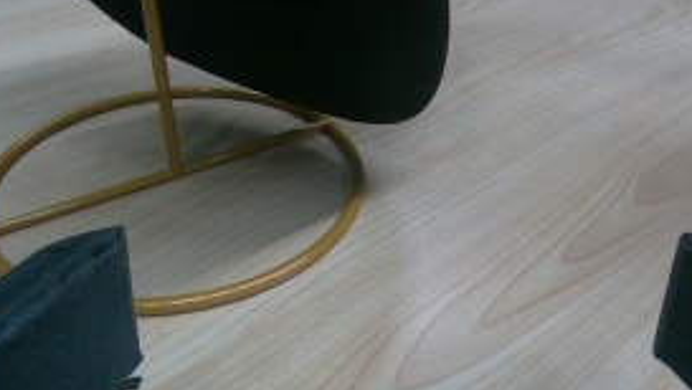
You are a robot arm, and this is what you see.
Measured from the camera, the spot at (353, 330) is 17.5 centimetres away.
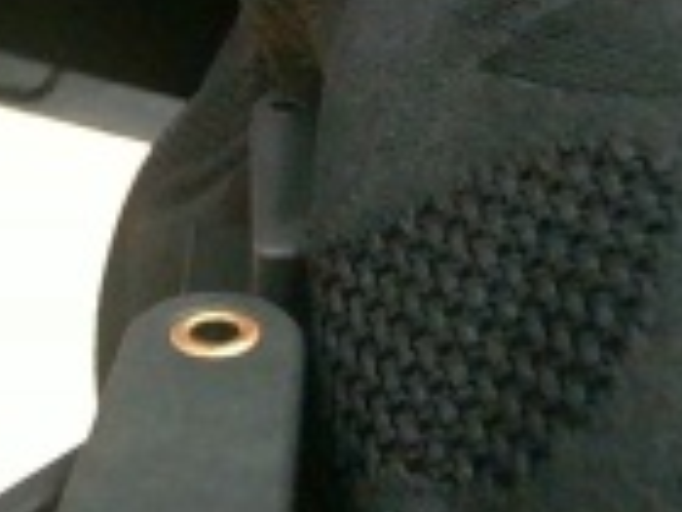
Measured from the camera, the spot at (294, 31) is 10.1 centimetres away.
